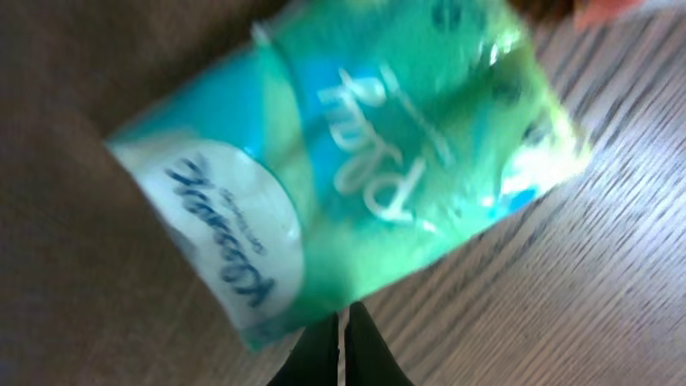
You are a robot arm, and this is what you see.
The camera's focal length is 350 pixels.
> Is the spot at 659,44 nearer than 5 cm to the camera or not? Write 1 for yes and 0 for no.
0
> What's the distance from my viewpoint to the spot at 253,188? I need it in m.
0.072 m
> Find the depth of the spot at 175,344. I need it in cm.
10.4 cm
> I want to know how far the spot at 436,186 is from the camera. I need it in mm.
73 mm
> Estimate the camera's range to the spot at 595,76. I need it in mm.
84 mm
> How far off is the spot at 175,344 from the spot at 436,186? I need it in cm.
9.0 cm
